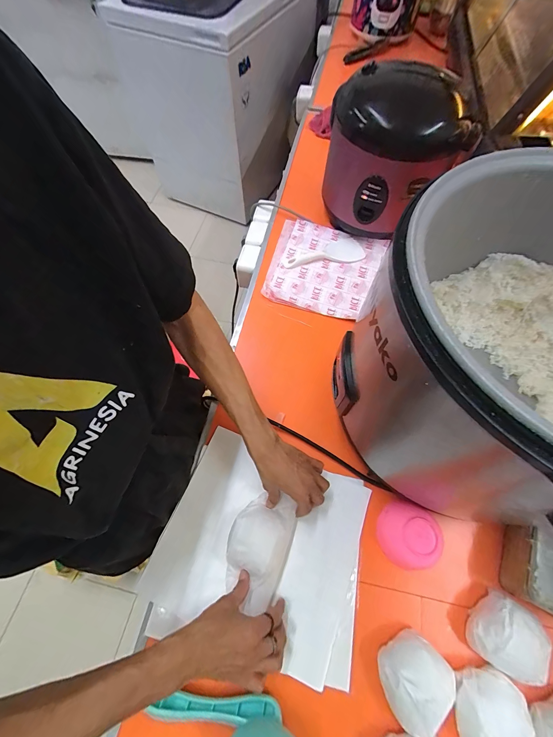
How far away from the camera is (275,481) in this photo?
387 millimetres

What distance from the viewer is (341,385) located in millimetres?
418

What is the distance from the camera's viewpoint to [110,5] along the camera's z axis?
45.39 inches

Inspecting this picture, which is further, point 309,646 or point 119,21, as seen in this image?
point 119,21

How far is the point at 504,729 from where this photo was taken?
1.043 feet

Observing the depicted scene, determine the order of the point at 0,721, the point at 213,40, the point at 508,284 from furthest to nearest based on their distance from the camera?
the point at 213,40 → the point at 508,284 → the point at 0,721

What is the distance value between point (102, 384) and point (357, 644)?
18.04 inches

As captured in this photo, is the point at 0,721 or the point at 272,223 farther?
the point at 272,223

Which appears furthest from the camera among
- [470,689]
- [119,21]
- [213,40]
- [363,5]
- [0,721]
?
[119,21]

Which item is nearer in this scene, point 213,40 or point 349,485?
point 349,485

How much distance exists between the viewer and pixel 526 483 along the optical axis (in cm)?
26.5

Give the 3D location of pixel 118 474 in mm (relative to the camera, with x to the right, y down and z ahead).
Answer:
(-169, 113, 311)

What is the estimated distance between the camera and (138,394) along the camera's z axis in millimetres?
302

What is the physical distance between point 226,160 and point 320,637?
1624 millimetres

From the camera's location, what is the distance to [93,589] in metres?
1.021

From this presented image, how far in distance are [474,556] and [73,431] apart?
0.563 meters

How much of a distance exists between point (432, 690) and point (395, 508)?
0.188m

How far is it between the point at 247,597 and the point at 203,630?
91mm

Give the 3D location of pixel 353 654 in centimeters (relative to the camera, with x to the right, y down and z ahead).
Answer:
(10.0, 37.5, 38.0)

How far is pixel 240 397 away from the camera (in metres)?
0.376

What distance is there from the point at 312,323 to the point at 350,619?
1.584ft

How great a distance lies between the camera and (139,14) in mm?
1116

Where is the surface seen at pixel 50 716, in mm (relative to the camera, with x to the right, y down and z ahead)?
(-187, 288, 240)
